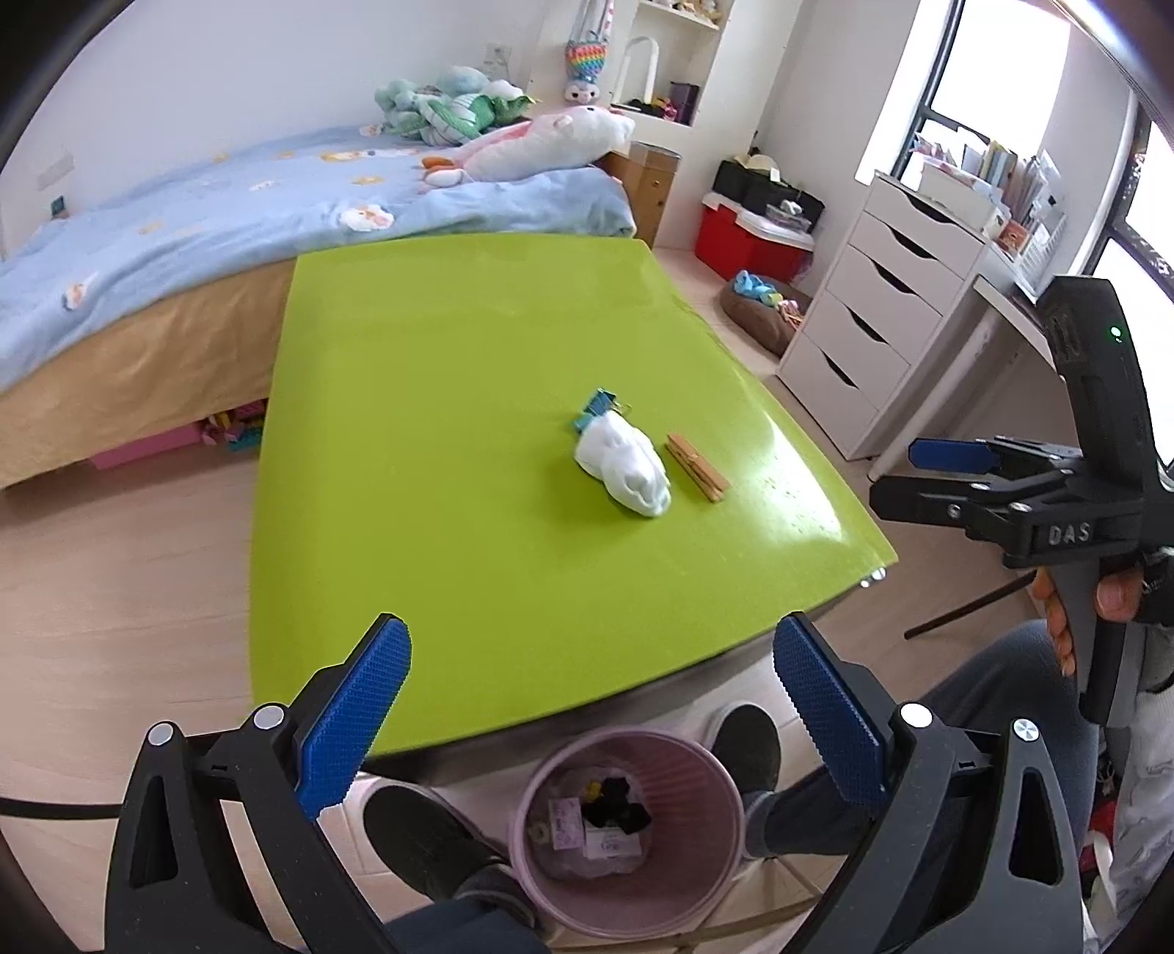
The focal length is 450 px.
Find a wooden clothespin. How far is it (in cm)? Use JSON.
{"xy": [698, 468], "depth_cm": 31.2}
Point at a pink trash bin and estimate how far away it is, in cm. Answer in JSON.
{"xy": [690, 796], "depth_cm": 39.0}
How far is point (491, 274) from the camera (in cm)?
45.8
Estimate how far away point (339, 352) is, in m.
0.330
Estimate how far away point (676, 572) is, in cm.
26.9
